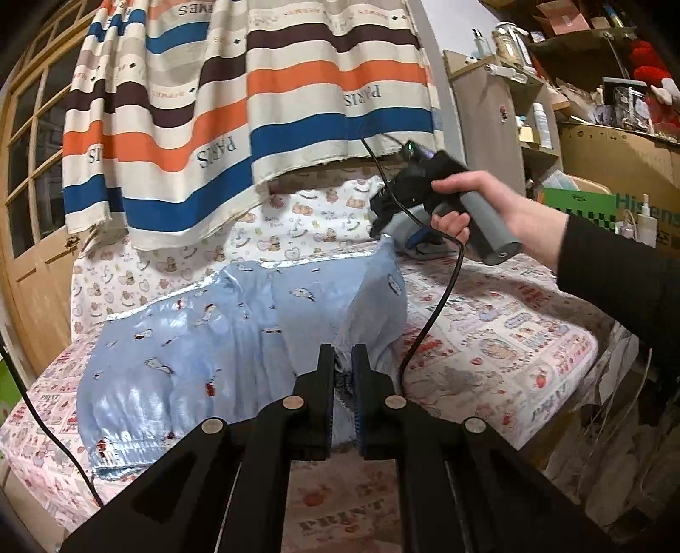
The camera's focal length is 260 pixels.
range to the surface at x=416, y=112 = 519 millimeters
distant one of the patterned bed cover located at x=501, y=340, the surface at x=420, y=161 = the surface at x=420, y=161
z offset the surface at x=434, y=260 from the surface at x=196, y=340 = 173 millimeters
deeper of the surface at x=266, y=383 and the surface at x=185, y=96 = the surface at x=185, y=96
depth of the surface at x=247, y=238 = 562 millimeters
